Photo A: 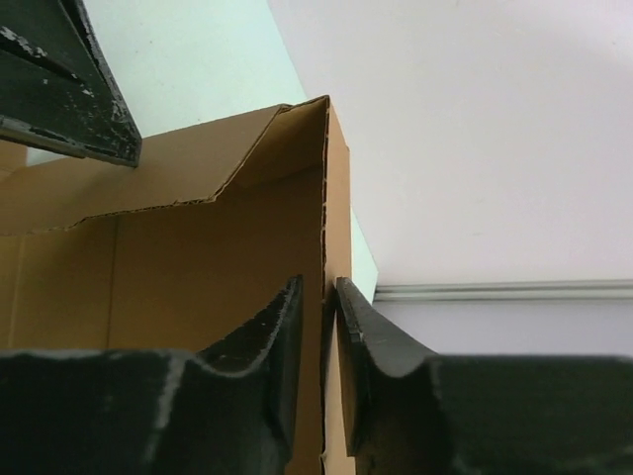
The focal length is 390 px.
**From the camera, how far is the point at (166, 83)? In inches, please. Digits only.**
13.2

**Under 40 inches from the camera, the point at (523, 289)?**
Yes

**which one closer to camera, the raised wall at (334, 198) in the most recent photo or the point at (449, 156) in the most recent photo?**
raised wall at (334, 198) in the most recent photo

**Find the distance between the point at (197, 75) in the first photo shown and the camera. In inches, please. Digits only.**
14.6

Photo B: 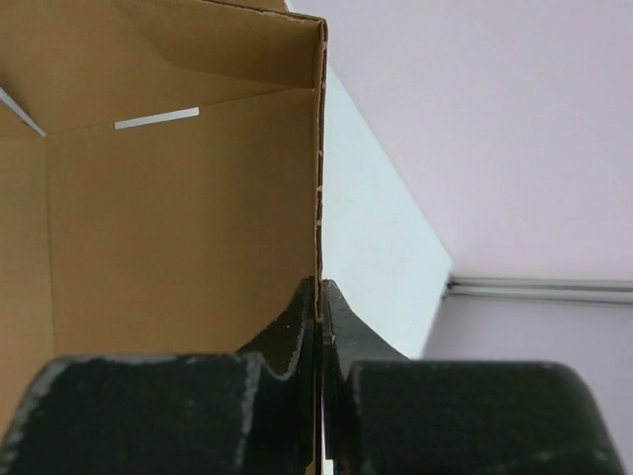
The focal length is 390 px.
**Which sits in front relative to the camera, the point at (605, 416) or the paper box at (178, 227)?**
paper box at (178, 227)

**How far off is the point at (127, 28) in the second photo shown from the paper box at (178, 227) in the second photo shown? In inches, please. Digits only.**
3.5

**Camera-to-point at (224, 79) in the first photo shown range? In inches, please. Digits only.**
16.0

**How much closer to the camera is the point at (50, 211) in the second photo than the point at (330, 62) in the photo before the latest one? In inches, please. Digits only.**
12.7

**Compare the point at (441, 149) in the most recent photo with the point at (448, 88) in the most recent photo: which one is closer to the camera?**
point at (448, 88) in the most recent photo

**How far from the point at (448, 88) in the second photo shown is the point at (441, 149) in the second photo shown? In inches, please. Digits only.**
3.8

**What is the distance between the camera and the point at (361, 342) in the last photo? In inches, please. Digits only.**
3.3

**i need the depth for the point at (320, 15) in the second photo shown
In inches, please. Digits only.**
18.3

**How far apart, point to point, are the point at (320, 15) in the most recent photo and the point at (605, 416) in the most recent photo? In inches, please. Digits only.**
24.7

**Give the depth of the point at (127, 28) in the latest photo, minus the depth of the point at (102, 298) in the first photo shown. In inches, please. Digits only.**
-4.3

